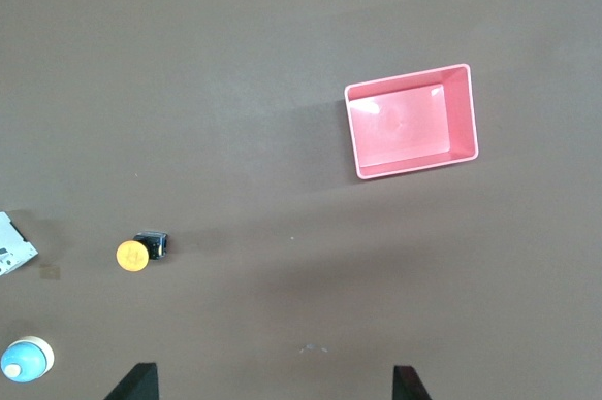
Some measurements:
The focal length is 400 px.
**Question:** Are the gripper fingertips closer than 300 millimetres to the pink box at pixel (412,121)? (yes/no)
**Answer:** no

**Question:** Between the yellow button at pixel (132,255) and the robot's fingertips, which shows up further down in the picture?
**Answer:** the robot's fingertips

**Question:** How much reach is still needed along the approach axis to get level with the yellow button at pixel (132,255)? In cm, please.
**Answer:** 32.6

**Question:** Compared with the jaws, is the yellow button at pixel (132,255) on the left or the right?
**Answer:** left

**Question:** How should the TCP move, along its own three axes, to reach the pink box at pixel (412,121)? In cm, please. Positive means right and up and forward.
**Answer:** [15.4, 16.1, 38.1]

